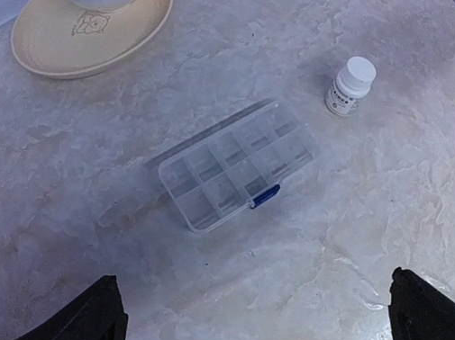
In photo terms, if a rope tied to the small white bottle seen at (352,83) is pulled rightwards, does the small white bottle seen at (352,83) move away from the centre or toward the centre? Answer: Away from the centre
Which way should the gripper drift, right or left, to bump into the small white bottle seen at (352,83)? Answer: Right
